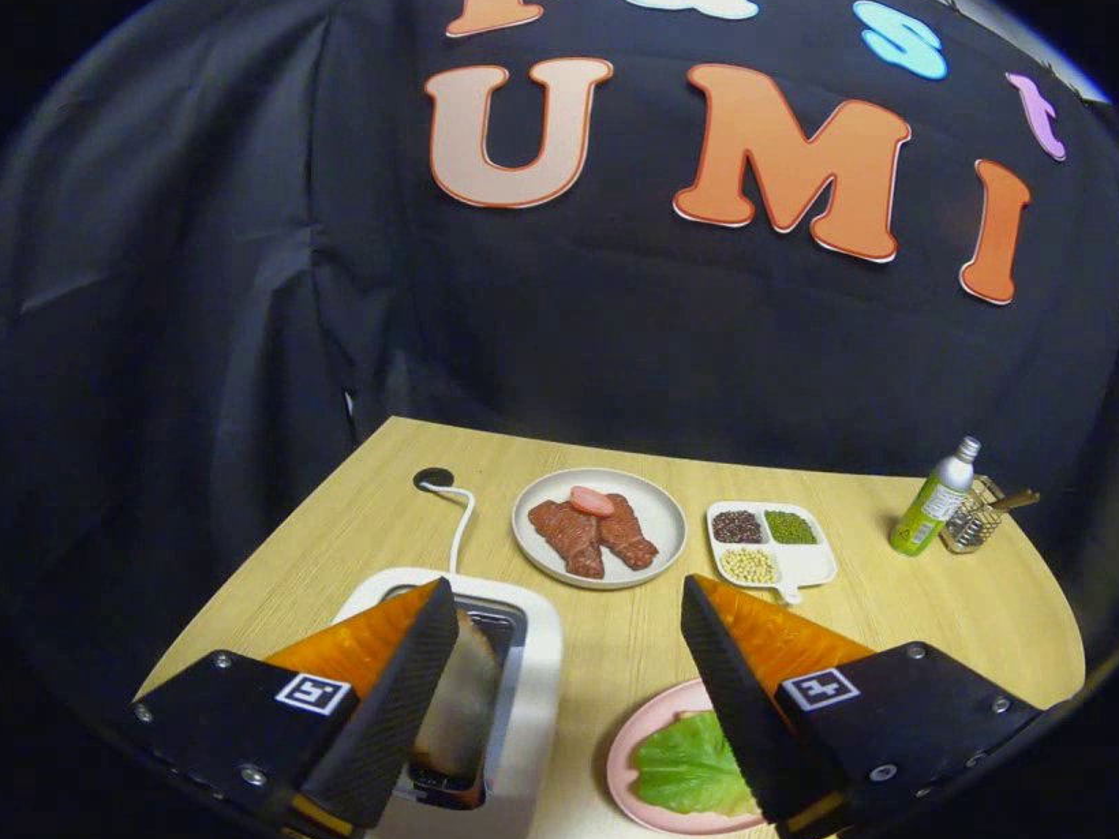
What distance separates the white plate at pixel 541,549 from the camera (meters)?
Approx. 0.446 meters.
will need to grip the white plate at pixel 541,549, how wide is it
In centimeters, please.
Approx. 19.5 centimeters.
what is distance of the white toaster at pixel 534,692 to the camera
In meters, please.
Approx. 0.159 meters.
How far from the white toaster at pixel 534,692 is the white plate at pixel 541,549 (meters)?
Approx. 0.288 meters.
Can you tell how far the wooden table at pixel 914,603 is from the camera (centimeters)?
Approx. 36.0 centimeters.
